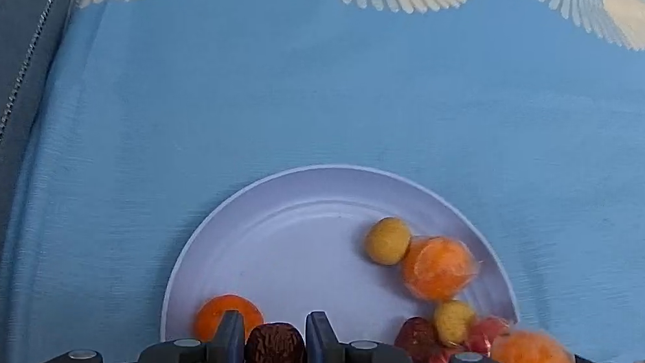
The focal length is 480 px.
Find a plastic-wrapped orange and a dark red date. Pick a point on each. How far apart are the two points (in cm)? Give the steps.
Plastic-wrapped orange: pixel (440, 265), depth ≈ 25.1 cm
Dark red date: pixel (274, 350), depth ≈ 13.2 cm
Difference in the image plane ≈ 9.0 cm
Depth difference = 25.1 − 13.2 = 11.9 cm
Straight-line distance = √(difference in the image plane² + depth difference²) = √(9.0² + 11.9²) = 14.9 cm
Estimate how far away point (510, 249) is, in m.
0.30
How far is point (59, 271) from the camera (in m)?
0.26
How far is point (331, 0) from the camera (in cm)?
41.2
